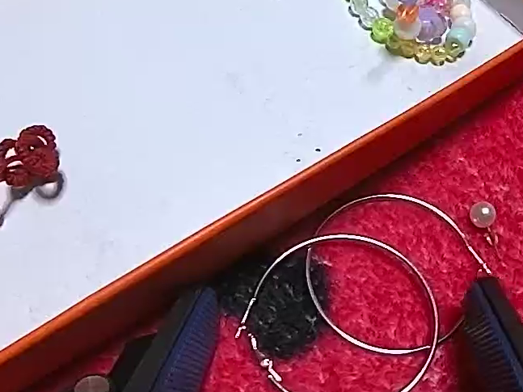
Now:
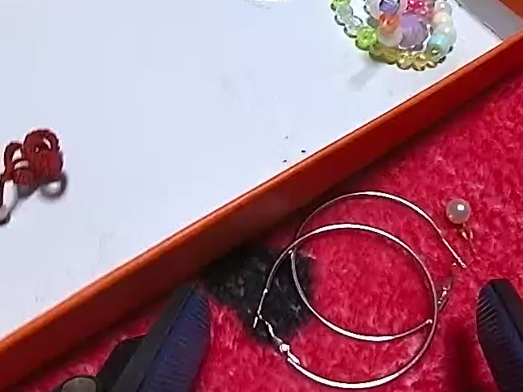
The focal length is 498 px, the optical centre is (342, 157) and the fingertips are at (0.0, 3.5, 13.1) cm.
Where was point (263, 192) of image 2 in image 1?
[275, 197]
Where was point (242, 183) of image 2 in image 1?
[251, 183]
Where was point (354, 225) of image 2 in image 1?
[372, 230]
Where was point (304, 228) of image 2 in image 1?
[320, 231]
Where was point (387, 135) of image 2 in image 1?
[407, 134]
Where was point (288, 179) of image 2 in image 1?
[302, 182]
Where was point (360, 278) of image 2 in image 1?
[380, 287]
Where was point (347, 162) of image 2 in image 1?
[365, 162]
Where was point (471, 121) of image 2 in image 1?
[493, 120]
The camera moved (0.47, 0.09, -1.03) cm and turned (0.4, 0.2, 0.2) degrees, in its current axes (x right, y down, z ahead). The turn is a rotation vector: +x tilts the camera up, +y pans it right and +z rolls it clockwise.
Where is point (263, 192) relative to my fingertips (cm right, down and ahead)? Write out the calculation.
In image 1: (275, 197)
Lens distortion: too large to triangulate
Depth ~ 11.8 cm
Right of the camera = (x - centre x) * depth / focal length = (263 - 342) * 11.8 / 498 = -1.9 cm
Down from the camera = (y - centre y) * depth / focal length = (192 - 157) * 11.8 / 498 = 0.8 cm
Offset = (right, down, depth) - fingertips = (-1.9, 0.8, 11.8) - (0.0, 3.5, 13.1) = (-1.9, -2.7, -1.3) cm
Would the fingertips close on that exact spot? no
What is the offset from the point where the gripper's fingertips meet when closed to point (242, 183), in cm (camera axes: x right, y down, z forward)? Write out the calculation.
In image 1: (251, 183)
Lens distortion: small
Without the rotation = (251, 183) rotated by (-0.4, -0.2, -0.2) degrees = (249, 187)
Disparity in x = 249 - 242 = 7 px, too small to triangulate
Depth ~ 15.1 cm
Right of the camera = (x - centre x) * depth / focal length = (242 - 342) * 15.1 / 498 = -3.0 cm
Down from the camera = (y - centre y) * depth / focal length = (183 - 157) * 15.1 / 498 = 0.8 cm
Offset = (right, down, depth) - fingertips = (-3.0, 0.8, 15.1) - (0.0, 3.5, 13.1) = (-3.0, -2.7, 2.0) cm
Would the fingertips close on that exact spot? no
